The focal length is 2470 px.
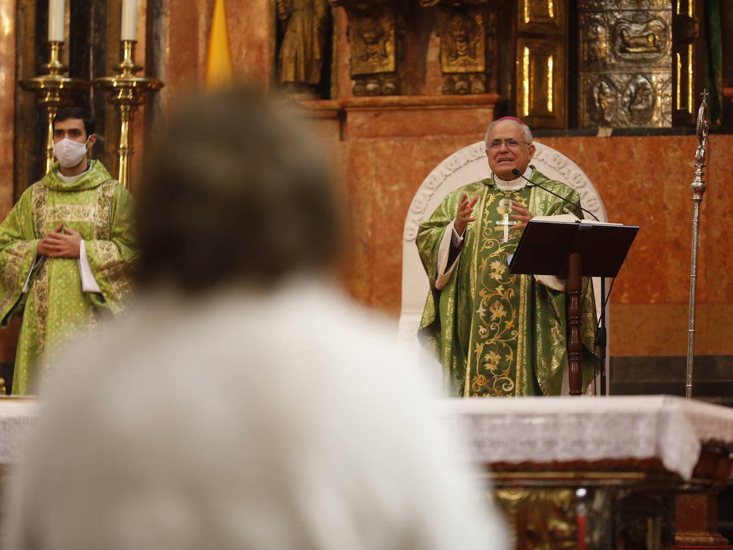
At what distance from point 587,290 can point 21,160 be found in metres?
6.01

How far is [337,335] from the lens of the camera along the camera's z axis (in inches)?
101

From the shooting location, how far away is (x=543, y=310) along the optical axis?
12.1 meters

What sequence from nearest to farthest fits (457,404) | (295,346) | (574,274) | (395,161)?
(295,346) → (457,404) → (574,274) → (395,161)

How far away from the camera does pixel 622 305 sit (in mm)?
15477

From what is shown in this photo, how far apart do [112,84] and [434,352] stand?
91.7 inches

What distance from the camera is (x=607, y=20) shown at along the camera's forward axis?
18105 millimetres

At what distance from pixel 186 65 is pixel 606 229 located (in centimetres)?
730

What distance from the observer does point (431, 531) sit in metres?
2.54

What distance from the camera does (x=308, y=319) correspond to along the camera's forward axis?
2576 mm

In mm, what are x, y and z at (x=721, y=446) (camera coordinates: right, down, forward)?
(961, 464, 6686)

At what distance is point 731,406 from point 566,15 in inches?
158

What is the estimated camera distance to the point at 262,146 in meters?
2.60

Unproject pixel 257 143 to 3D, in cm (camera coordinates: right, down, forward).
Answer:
(-11, -14, 260)

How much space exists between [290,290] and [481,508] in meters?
0.39

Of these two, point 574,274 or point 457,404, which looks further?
point 574,274

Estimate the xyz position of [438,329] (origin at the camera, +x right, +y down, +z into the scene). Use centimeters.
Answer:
(36, 27, 1240)

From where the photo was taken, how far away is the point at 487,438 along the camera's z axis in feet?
21.2

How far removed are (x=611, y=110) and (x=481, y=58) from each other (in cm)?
217

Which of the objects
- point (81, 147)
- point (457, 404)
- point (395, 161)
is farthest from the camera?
point (395, 161)

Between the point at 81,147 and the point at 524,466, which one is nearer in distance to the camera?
the point at 524,466

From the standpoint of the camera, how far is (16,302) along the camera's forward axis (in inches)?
534

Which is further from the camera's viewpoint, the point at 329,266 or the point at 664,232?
the point at 664,232
